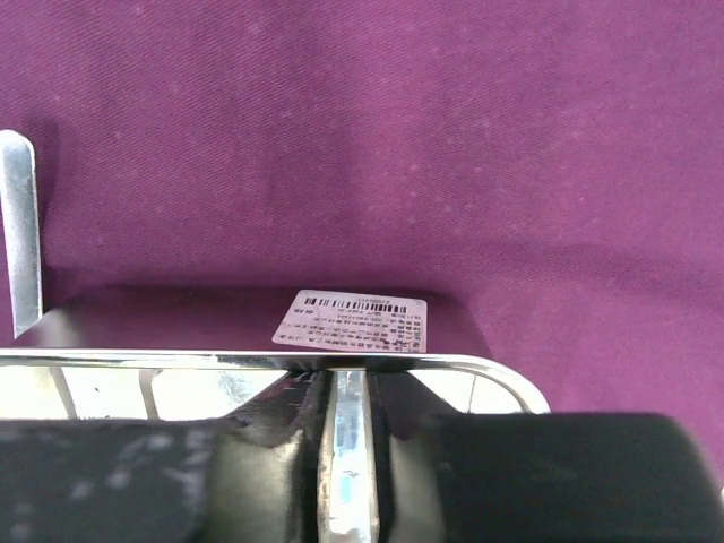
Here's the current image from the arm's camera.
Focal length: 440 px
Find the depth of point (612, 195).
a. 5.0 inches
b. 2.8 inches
a. 5.0 inches
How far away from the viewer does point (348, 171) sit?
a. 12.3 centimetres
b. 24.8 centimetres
a. 12.3 centimetres
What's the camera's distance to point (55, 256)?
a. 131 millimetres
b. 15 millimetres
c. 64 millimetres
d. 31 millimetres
a. 131 millimetres
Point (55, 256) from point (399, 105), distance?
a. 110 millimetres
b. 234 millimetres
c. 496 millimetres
a. 110 millimetres
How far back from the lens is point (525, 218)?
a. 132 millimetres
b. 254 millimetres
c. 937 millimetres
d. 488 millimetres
a. 132 millimetres
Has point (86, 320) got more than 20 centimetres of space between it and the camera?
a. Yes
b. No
b. No
